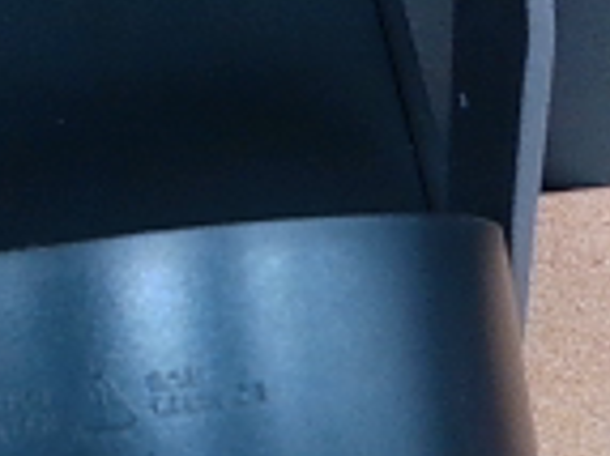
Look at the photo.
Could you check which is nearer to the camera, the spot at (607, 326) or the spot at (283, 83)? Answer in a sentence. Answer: I'd say the spot at (283, 83).
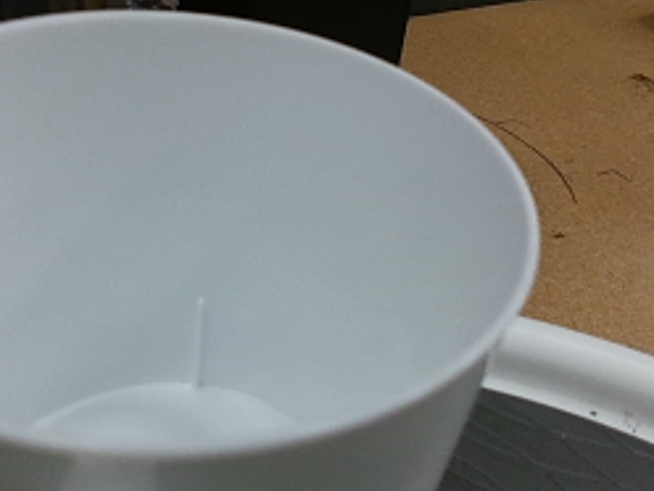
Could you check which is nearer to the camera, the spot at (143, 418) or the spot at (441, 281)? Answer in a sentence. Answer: I'd say the spot at (441, 281).
